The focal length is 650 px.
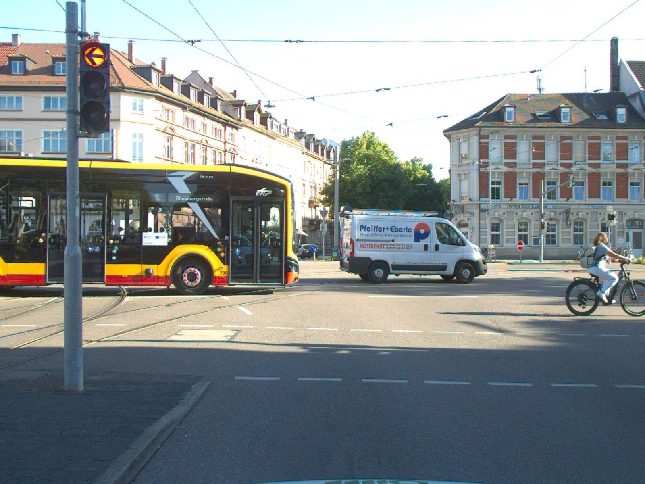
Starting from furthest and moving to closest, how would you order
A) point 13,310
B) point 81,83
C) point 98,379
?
point 13,310, point 98,379, point 81,83

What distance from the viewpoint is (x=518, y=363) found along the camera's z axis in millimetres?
8073

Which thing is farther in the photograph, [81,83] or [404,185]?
[404,185]

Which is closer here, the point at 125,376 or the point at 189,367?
the point at 125,376

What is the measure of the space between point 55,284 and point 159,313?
5061 millimetres

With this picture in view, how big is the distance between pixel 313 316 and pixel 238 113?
220 feet

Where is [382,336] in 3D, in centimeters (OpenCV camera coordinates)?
(94, 141, 1018)

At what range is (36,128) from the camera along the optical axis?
5779 centimetres

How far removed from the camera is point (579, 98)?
61501mm

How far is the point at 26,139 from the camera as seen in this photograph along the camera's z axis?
57742mm

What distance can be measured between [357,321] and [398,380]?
475cm

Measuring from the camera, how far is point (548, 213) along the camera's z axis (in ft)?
188

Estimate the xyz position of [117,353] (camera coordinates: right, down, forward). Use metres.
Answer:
(-2.58, 1.33, 8.28)

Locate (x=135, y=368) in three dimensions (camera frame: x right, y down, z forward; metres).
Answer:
(-2.07, 1.34, 7.29)

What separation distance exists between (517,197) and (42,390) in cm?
5512

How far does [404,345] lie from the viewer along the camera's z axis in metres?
9.23

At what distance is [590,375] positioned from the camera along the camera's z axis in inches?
292

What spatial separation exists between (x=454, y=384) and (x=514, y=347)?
2.76 m

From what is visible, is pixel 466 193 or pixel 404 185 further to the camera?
pixel 404 185

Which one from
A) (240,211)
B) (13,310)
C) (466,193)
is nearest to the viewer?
(13,310)

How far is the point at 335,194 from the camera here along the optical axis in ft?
202

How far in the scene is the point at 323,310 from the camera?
13.3 m

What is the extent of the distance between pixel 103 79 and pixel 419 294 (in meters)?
12.4
